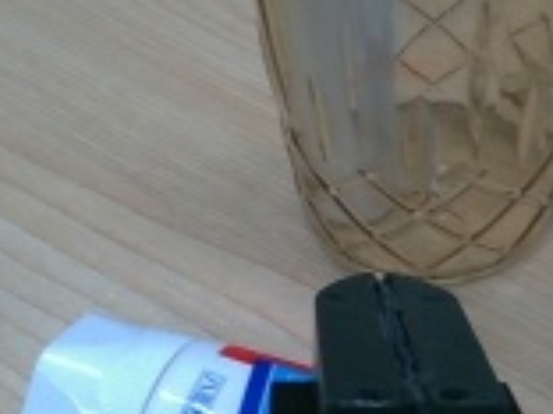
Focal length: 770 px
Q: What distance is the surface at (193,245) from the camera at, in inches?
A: Around 8.5 inches
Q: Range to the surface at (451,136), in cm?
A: Around 15.9 centimetres
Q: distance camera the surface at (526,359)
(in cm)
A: Around 17.5 centimetres
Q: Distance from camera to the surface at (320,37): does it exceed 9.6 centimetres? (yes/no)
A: Yes
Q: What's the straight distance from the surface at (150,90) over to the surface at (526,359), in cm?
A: Around 15.2 centimetres
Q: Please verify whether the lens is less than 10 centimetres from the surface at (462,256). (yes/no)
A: No
